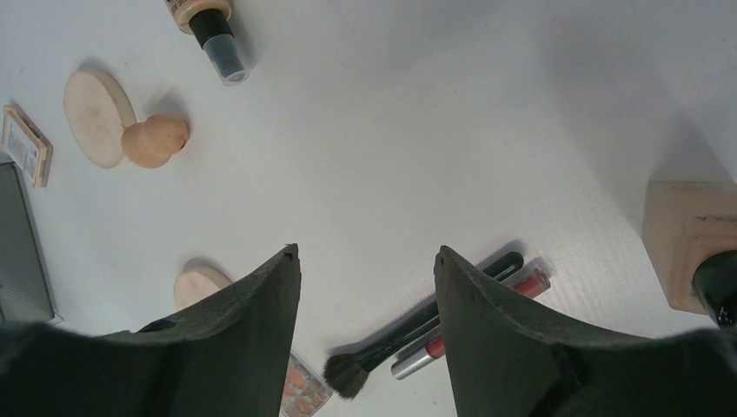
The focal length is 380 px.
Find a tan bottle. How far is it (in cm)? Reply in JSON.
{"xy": [689, 223], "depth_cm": 12.5}
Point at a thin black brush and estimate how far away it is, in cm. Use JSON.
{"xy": [348, 367], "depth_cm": 29.0}
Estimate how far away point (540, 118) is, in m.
0.19
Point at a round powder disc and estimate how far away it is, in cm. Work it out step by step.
Position in the image: (98, 109)
Opposite edges: (82, 70), (119, 162)
Apparent size = √((119 - 82)² + (162 - 70)²) = 99 px
Actual size ≈ 8.5 cm
Distance from the camera = focal length · actual size / apparent size = 380 · 8.5 / 99 = 32.6 cm
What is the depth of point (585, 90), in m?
0.18
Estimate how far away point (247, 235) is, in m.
0.31
